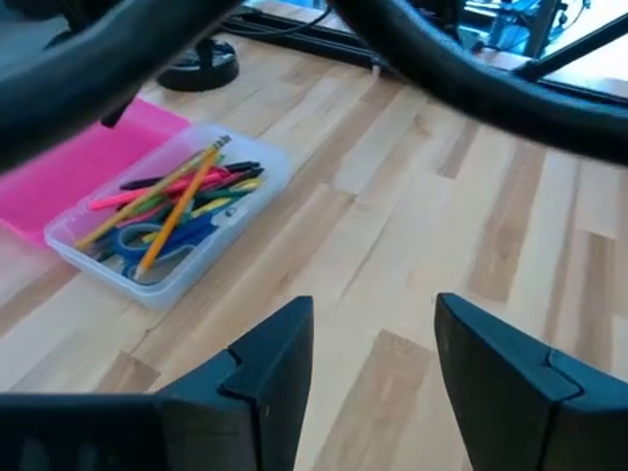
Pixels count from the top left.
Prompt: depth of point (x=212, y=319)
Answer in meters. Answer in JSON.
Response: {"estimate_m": 0.365}

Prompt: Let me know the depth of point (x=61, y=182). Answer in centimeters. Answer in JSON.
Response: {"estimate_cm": 48.0}

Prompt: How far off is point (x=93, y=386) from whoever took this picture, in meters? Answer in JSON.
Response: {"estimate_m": 0.324}

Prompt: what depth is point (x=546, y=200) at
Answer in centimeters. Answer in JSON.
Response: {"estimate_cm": 47.4}

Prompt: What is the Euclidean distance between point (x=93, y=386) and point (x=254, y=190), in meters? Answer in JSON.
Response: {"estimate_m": 0.233}

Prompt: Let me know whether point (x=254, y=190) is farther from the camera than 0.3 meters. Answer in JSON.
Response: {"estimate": true}

